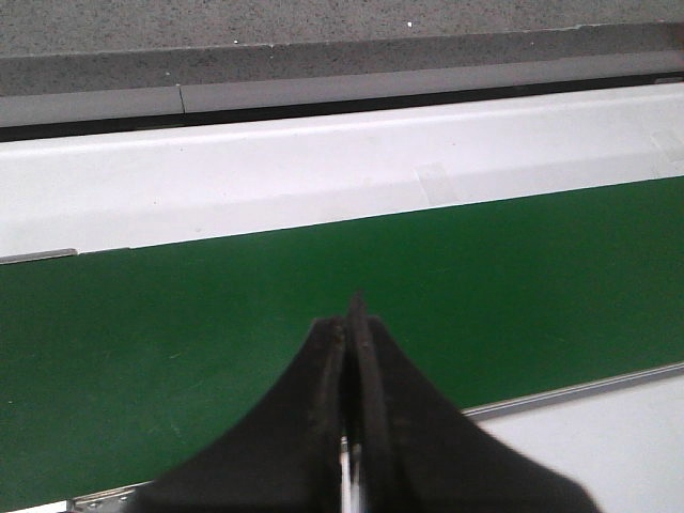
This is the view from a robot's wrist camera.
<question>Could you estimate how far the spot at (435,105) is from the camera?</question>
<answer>Estimated at 0.56 m.</answer>
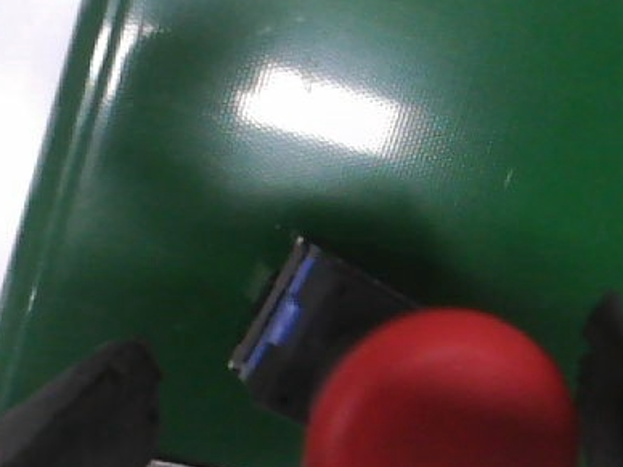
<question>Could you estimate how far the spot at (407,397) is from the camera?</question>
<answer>Estimated at 0.11 m.</answer>
